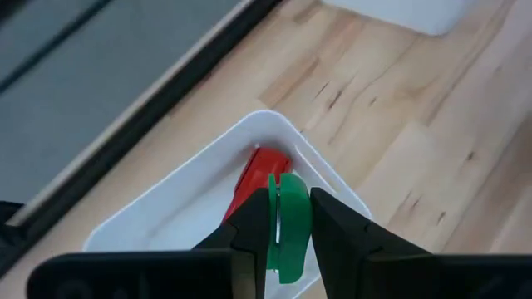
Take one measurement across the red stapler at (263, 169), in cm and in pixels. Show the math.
Real span ≈ 6.8 cm
Opposite edges: (229, 204), (282, 151)
Apparent span = sqrt((282 - 229)^2 + (204 - 151)^2) = 75 px
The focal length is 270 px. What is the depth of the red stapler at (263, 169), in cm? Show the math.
Distance from the camera = focal length * real span / apparent span = 270 * 6.8 / 75 = 24.5 cm
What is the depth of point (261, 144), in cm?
26.2
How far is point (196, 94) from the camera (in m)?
0.331
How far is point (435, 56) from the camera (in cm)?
32.6
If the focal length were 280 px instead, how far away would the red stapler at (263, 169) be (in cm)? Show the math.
Distance from the camera = focal length * real span / apparent span = 280 * 6.8 / 75 = 25.4 cm
